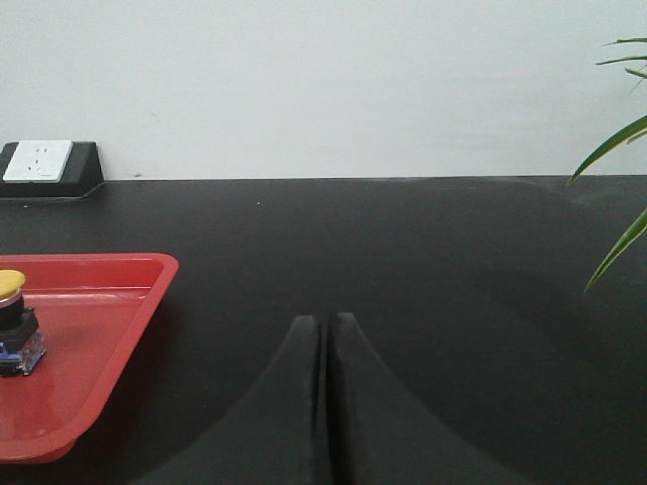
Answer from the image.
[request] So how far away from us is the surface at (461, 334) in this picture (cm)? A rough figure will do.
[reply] 44 cm or so.
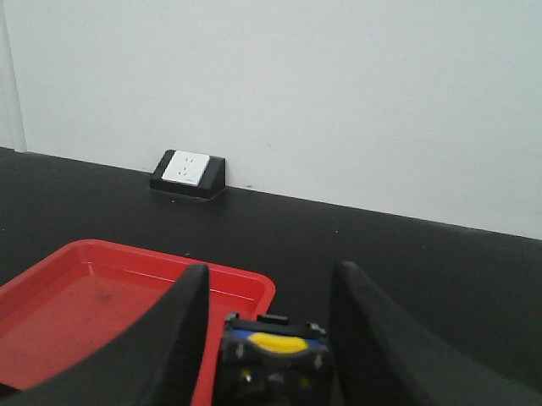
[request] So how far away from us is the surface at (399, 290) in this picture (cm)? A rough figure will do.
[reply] 64 cm or so.
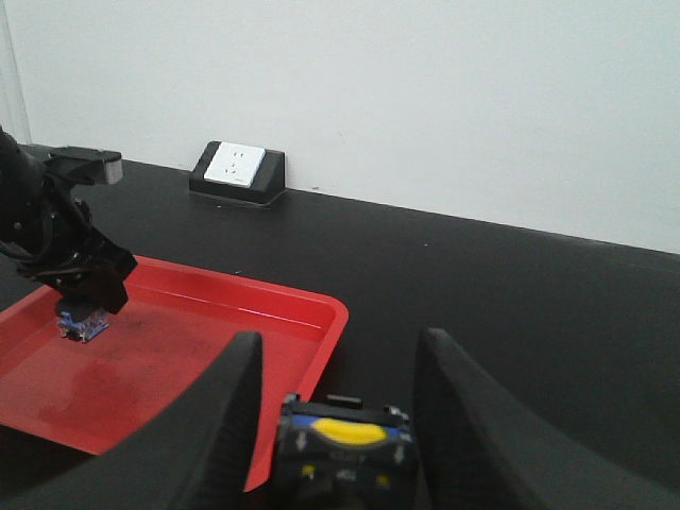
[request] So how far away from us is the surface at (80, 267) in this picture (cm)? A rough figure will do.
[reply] 45 cm or so.
